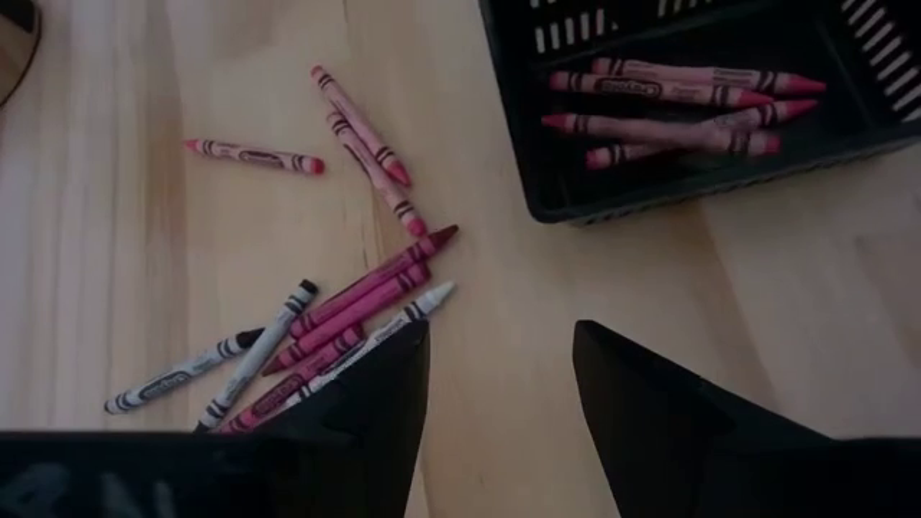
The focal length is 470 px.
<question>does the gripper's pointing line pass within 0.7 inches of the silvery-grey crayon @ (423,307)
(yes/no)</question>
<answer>no</answer>
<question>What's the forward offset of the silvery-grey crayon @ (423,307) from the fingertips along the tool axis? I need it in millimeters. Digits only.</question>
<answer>88</answer>
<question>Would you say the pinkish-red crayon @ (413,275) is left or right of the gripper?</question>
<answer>left</answer>
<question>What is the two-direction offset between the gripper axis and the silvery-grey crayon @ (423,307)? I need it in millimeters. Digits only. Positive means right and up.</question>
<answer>(-28, -32)</answer>
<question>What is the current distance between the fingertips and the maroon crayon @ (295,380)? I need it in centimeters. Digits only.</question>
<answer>13.5</answer>
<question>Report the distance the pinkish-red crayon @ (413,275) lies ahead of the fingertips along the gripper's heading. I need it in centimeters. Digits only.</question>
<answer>9.7</answer>
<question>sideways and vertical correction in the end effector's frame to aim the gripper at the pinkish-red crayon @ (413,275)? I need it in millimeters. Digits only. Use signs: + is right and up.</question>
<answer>(-33, -21)</answer>
